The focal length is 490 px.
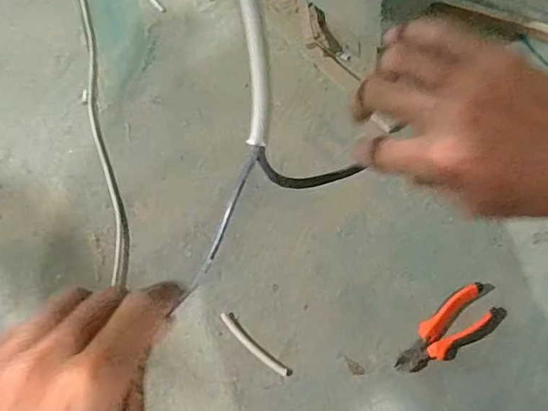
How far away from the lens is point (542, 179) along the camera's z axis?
0.23 metres

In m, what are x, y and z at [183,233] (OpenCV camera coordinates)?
(-0.134, 0.041, 0.788)

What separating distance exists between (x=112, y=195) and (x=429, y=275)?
0.51 meters

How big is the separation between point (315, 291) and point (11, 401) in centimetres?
53.1

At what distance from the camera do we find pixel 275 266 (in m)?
0.74

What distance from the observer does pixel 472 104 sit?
22.5 centimetres

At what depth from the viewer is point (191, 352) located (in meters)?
0.71

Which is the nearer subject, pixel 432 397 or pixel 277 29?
pixel 432 397

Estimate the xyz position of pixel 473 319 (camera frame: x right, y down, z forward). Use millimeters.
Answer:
(270, 154, 640)

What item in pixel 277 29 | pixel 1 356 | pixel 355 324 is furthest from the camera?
pixel 277 29

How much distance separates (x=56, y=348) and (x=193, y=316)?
50.4cm

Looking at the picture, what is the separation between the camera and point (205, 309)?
0.72m

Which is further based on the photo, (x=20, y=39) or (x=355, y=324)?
(x=20, y=39)

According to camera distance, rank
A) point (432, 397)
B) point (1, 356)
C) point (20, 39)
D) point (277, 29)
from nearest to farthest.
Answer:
point (1, 356)
point (432, 397)
point (277, 29)
point (20, 39)

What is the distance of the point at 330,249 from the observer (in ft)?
2.42

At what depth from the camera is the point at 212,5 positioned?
97.8 cm

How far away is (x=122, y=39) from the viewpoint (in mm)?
981

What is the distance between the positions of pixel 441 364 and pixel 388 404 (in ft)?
0.28

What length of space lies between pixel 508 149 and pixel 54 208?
0.78 metres

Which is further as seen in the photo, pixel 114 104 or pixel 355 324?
pixel 114 104

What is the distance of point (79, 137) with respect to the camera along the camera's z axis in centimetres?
89.6

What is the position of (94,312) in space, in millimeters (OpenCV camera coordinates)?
(-79, 48, 242)

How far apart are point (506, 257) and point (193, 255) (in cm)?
45.9
